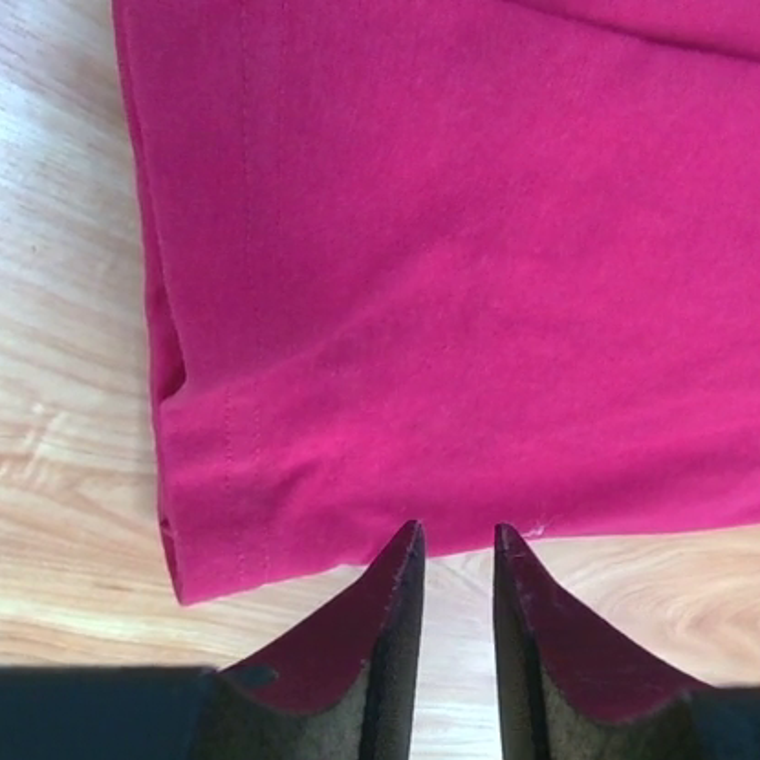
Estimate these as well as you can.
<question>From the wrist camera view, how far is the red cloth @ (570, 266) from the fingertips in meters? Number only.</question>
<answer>0.072</answer>
